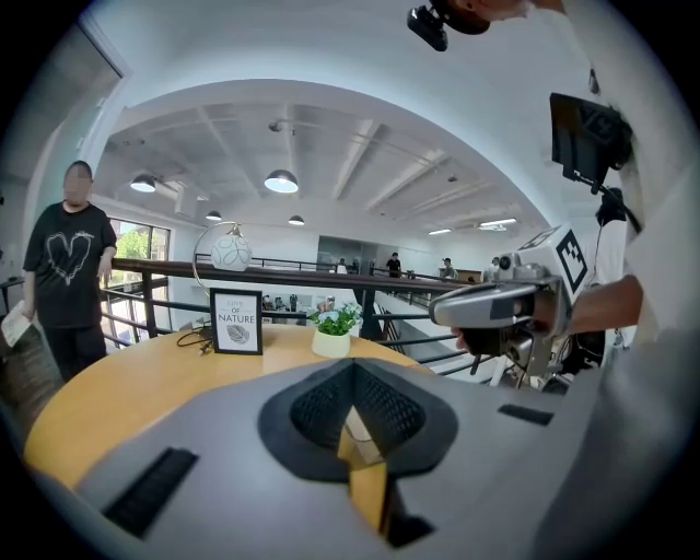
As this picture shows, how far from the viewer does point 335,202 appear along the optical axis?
206.90 inches

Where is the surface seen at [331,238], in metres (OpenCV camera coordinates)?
(-0.658, -1.342, 5.563)

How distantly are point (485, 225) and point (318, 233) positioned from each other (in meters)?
5.285

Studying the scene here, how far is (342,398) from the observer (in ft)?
0.302

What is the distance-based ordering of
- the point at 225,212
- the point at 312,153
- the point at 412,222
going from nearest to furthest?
the point at 312,153
the point at 225,212
the point at 412,222

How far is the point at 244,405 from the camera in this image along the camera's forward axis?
0.053 meters

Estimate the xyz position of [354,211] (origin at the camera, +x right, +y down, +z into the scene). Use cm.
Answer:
(13.0, -227.9, 543.7)

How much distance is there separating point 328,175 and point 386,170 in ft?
4.942

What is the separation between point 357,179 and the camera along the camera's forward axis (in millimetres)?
4011

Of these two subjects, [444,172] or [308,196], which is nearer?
[444,172]

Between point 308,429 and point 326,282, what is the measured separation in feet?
2.304

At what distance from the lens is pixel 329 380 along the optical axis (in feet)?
0.274

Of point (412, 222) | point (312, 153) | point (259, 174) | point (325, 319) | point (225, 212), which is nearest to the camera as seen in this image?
point (325, 319)

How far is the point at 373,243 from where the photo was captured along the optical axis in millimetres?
5706

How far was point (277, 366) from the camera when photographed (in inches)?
15.78

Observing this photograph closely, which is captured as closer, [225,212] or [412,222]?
[225,212]

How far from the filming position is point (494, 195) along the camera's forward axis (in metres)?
2.913

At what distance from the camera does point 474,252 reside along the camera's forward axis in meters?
4.708

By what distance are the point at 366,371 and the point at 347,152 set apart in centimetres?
399.0

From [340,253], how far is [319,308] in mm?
5309

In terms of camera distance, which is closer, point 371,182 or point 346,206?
point 371,182

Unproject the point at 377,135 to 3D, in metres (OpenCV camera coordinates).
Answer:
(0.446, -2.387, 2.234)

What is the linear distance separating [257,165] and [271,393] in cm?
470.9
